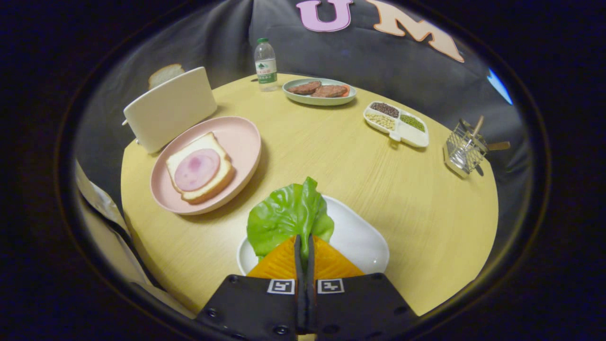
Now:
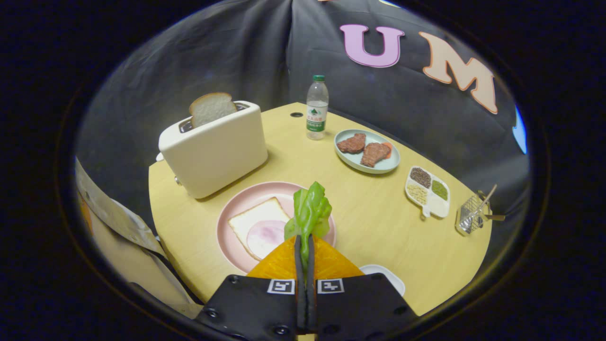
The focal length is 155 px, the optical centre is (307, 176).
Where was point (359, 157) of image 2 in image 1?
[310, 95]
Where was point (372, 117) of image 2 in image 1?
[333, 72]
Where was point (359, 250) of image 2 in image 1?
[301, 177]
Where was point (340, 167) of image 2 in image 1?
[290, 106]
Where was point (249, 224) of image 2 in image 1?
[181, 158]
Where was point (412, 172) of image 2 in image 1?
[373, 104]
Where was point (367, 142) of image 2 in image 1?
[321, 85]
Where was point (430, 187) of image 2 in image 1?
[398, 117]
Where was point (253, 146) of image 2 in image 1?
[201, 99]
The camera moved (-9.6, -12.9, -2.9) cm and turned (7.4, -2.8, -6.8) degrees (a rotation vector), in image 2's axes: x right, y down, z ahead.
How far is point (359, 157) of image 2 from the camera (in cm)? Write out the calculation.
Match in image 1: (310, 95)
Lens distortion: too large to triangulate
Estimated depth ~ 42.9 cm
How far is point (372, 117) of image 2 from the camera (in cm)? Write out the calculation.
Match in image 1: (333, 72)
Lens distortion: too large to triangulate
Estimated depth ~ 61.3 cm
